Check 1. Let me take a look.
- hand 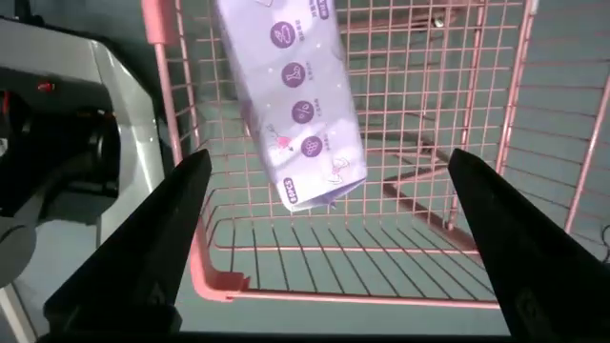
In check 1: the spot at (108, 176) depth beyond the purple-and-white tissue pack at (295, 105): 50 centimeters
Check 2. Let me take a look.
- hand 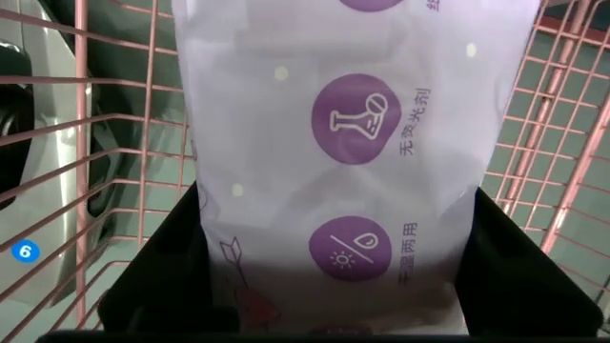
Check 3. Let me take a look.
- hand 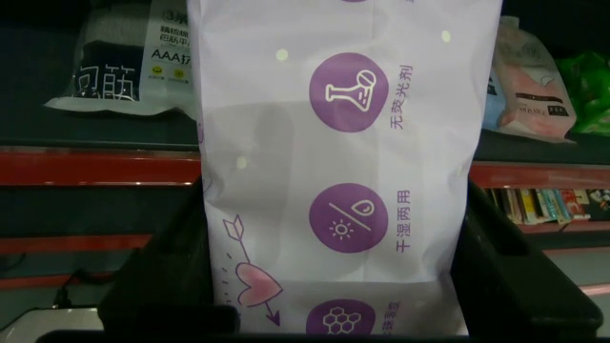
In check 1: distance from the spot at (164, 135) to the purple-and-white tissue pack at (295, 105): 58 centimeters
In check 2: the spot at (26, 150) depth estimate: 56 centimeters
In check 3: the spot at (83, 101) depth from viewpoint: 28 centimeters
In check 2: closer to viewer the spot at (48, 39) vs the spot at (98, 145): the spot at (48, 39)
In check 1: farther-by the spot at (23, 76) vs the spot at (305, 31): 40 centimeters
